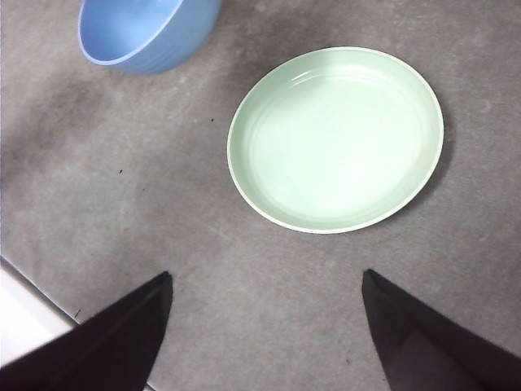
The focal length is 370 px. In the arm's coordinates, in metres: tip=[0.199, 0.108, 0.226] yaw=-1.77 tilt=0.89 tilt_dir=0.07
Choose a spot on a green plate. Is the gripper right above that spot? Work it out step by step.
Green plate: pixel (335, 138)
Spot straight below the gripper: (343, 343)
Error right in the picture ≈ 0.010 m (measured in the arm's xy plane; from this camera angle, the point appears left of the landing spot)
Error up in the picture ≈ 0.190 m
Picture right, in the arm's axes = (cos(yaw), sin(yaw)) = (cos(-1.77), sin(-1.77)) = (-0.198, -0.980)
Picture up, in the arm's axes = (-sin(yaw), cos(yaw)) = (0.980, -0.198)
Move = error right * picture right + error up * picture up = 0.010 * (-0.198, -0.980) + 0.190 * (0.980, -0.198) = (0.184, -0.047) m
Target = tip + move = (0.199, 0.108) + (0.184, -0.047) = (0.383, 0.061) m
Distance to move = sqrt(0.184^2 + (-0.047)^2) = 0.190 m
Lined up (within 0.02 m)? 0.190 >= 0.02, so no
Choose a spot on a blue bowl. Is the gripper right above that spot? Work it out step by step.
Blue bowl: pixel (129, 36)
Spot straight below the gripper: (343, 343)
Error right in the picture ≈ -0.171 m
Error up in the picture ≈ 0.270 m
Picture right, in the arm's axes = (cos(yaw), sin(yaw)) = (cos(-1.77), sin(-1.77)) = (-0.198, -0.980)
Picture up, in the arm's axes = (-sin(yaw), cos(yaw)) = (0.980, -0.198)
Move = error right * picture right + error up * picture up = -0.171 * (-0.198, -0.980) + 0.270 * (0.980, -0.198) = (0.298, 0.114) m
Target = tip + move = (0.199, 0.108) + (0.298, 0.114) = (0.497, 0.222) m
Distance to move = sqrt(0.298^2 + 0.114^2) = 0.319 m
Lined up (within 0.02 m)? 0.319 >= 0.02, so no
